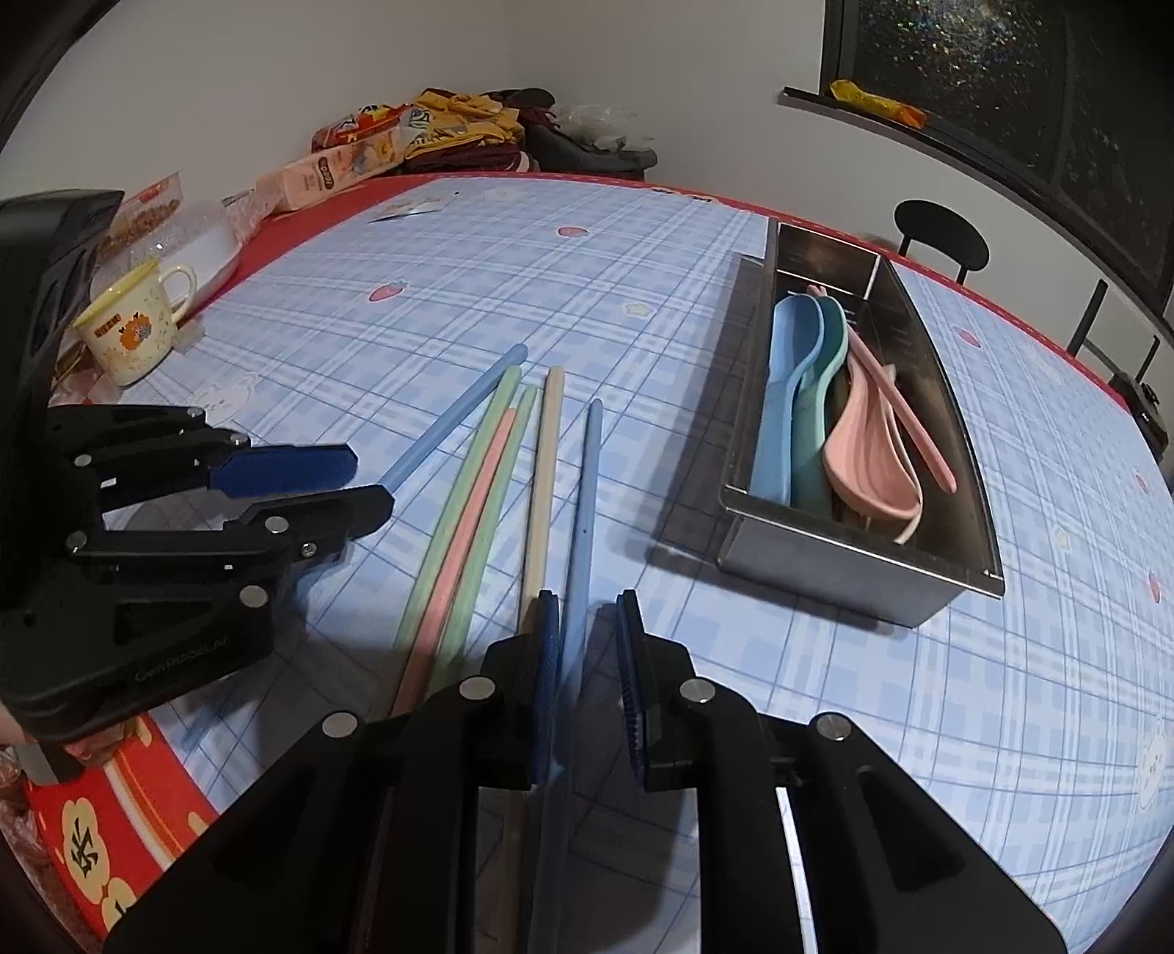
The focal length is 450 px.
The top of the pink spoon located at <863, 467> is 3.5 centimetres above the table.
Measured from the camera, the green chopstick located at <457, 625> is 13.0 centimetres away.
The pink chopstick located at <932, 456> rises 4.6 centimetres from the table.
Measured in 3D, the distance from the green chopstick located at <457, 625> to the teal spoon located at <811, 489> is 12.4 centimetres.
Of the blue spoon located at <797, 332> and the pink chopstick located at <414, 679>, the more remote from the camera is the blue spoon.
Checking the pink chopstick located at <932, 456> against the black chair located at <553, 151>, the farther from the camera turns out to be the black chair.
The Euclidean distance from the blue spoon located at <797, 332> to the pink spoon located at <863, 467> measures 9.9 centimetres.
